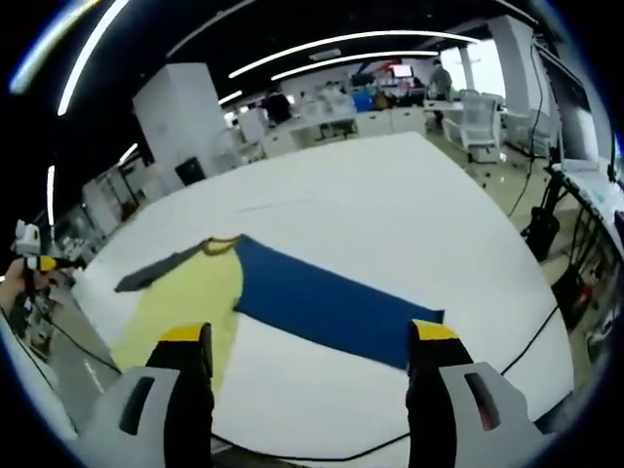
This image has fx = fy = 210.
The z-distance from the camera to the point at x=282, y=298 is 0.315 m.
In terms of distance to the camera, between the point at x=298, y=60 and the point at x=164, y=127 the larger belongs to the point at x=298, y=60.
Between the point at x=365, y=99 and the point at x=230, y=266, the one lying at greater depth is the point at x=365, y=99.
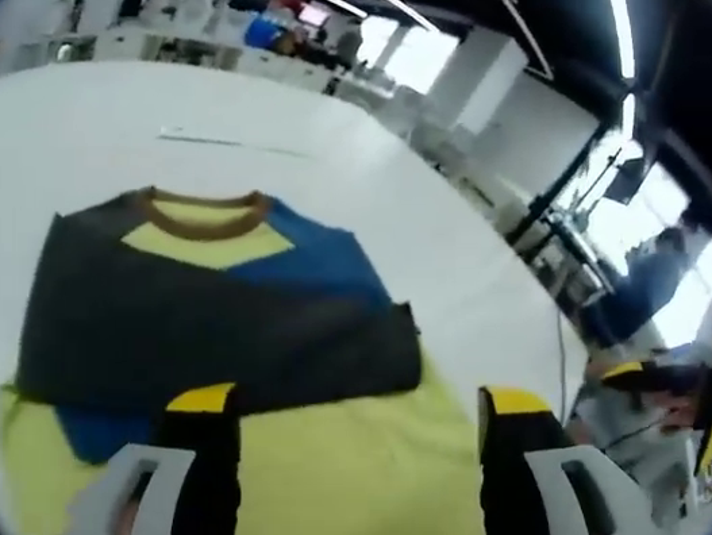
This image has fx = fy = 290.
The z-distance from the camera to the point at x=214, y=311 is 0.184 m.
In terms of distance to the camera, between the point at x=220, y=185 and the point at x=339, y=453 the larger belongs to the point at x=220, y=185.
Between the point at x=231, y=165 and the point at x=528, y=246, the one lying at greater depth is the point at x=528, y=246.
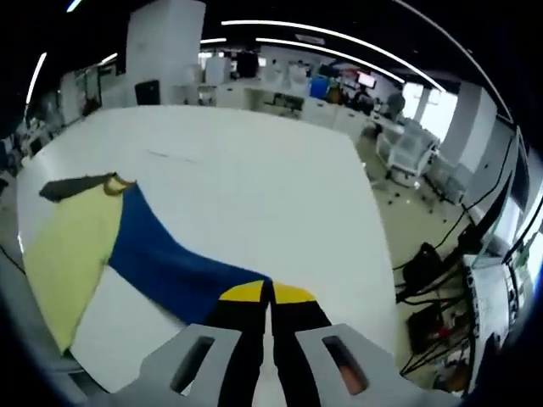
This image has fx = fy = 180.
The z-distance from the camera to the point at x=213, y=220 is 0.334 m.
In terms of distance to the camera, between the point at x=277, y=306 and the point at x=403, y=214 the larger belongs to the point at x=403, y=214.
Between the point at x=175, y=139 and the point at x=389, y=162, the one lying at greater depth is the point at x=389, y=162.
